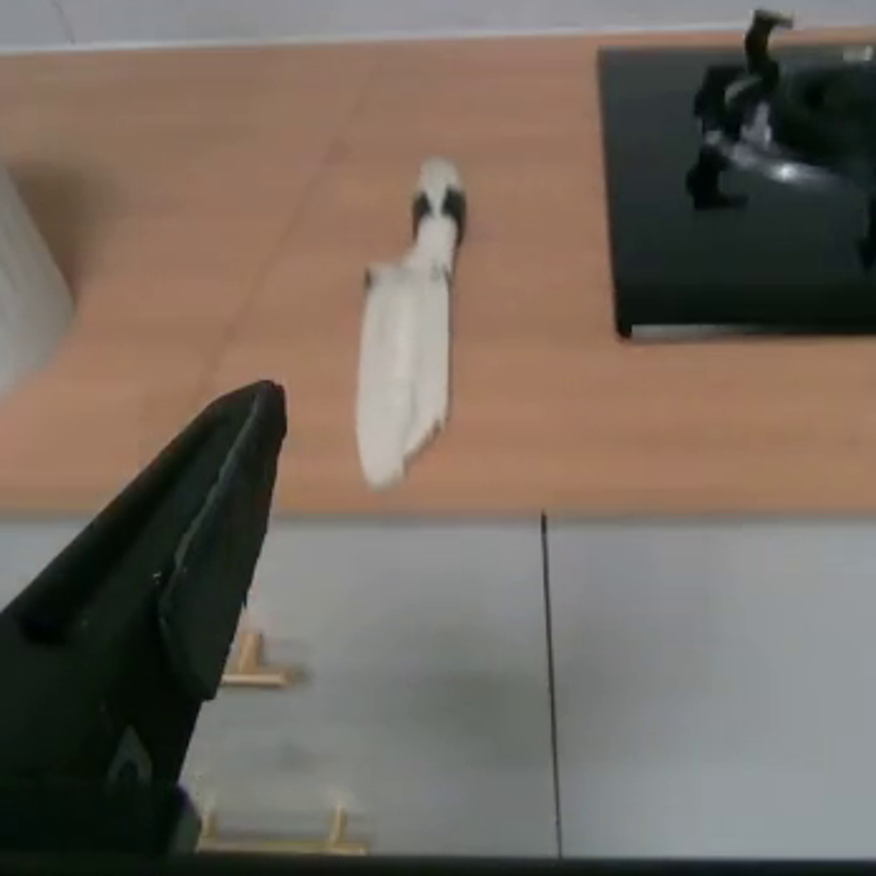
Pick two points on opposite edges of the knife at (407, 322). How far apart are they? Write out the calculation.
Actual size ~ 3.9 cm
Edges: (360, 319), (448, 326)
Size in the image = sqrt((448 - 360)**2 + (326 - 319)**2) = 88 px
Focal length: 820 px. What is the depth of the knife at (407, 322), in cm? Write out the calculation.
Distance = focal length * actual size / size in the image = 820 * 3.9 / 88 = 36.3 cm
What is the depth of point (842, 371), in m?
0.343
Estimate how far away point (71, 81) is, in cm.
63.4
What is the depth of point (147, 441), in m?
0.327
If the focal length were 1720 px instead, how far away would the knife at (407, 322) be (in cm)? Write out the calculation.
Distance = focal length * actual size / size in the image = 1720 * 3.9 / 88 = 76.2 cm
